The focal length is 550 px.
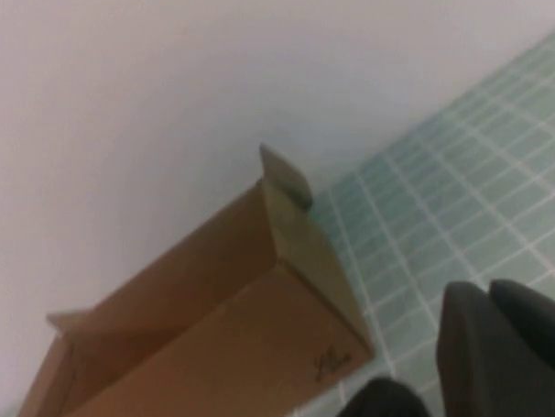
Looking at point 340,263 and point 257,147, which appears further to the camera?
point 257,147

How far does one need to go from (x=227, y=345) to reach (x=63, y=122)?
1.374 ft

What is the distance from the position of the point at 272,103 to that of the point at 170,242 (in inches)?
9.89

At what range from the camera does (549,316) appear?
0.10 meters

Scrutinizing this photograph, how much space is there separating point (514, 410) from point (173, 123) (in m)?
0.69

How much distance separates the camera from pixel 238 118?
73.0 cm

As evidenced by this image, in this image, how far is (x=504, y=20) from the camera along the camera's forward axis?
701 mm

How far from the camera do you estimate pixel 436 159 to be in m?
0.65

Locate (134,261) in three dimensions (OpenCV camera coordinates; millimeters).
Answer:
(-211, 78, 816)

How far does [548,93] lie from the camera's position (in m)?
0.59

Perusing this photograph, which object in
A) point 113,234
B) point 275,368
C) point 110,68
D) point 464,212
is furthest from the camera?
point 113,234

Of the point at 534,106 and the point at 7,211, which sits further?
the point at 7,211

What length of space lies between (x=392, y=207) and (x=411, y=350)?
8.71 inches

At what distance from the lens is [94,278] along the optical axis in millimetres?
820

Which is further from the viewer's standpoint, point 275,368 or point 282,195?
point 282,195

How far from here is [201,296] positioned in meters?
0.63

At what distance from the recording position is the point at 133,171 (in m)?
0.75

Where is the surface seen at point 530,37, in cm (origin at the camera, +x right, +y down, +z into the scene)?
(31.7, -21.4, 70.9)

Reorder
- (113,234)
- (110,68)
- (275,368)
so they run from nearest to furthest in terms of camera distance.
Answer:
(275,368) < (110,68) < (113,234)

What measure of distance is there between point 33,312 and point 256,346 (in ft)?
1.75

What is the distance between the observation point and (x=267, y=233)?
23.83 inches

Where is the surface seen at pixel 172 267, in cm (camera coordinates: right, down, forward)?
(-11.6, 6.5, 61.4)

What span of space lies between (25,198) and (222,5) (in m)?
0.36
